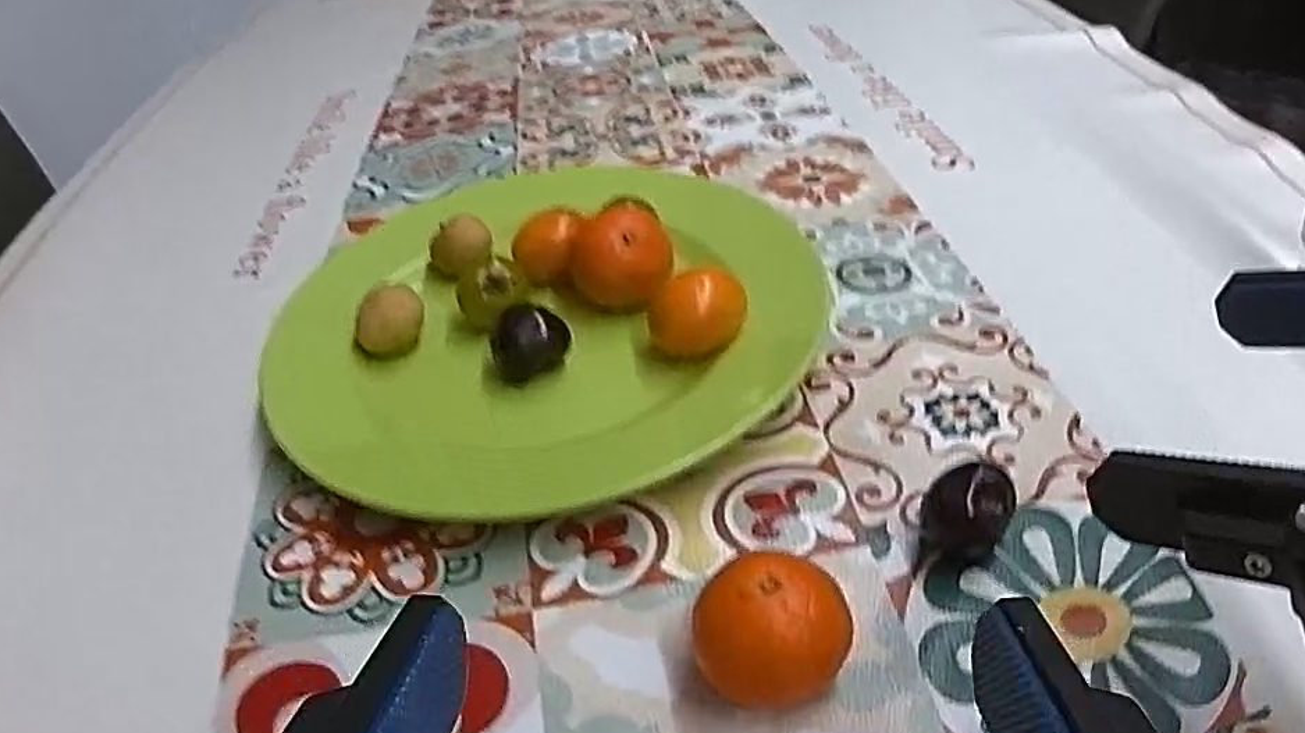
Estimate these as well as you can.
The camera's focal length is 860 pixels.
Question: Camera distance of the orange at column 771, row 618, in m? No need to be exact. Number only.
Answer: 0.19

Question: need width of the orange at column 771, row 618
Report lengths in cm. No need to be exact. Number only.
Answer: 4

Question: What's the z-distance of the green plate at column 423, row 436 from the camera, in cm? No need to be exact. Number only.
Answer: 28

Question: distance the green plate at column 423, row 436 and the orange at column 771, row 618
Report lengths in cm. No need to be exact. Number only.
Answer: 15

